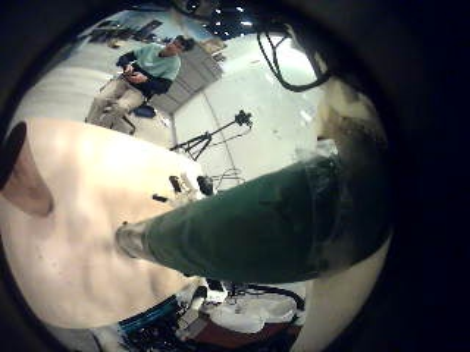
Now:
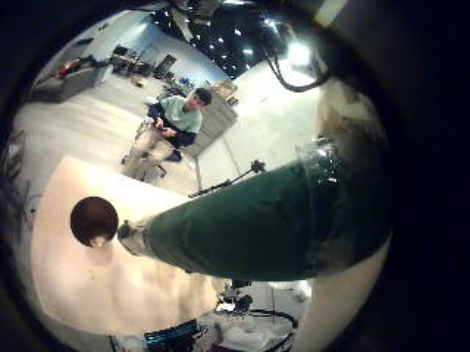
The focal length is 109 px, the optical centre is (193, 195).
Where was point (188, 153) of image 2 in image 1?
[163, 109]
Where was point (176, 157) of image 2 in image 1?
[149, 113]
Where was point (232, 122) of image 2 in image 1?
[216, 78]
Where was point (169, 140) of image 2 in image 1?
[140, 87]
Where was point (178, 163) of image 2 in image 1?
[151, 119]
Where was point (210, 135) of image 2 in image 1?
[190, 90]
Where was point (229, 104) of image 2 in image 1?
[215, 60]
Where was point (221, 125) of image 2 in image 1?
[203, 79]
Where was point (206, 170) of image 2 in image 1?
[182, 125]
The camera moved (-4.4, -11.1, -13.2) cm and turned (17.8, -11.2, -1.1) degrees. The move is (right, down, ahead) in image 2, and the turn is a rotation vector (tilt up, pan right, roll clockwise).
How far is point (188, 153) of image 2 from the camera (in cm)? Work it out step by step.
Match in image 1: (163, 109)
Lens distortion: too large to triangulate
Depth by eye: about 249.6 cm
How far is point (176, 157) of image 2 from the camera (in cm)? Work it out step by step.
Match in image 1: (149, 113)
Lens distortion: too large to triangulate
Depth by eye: about 206.4 cm
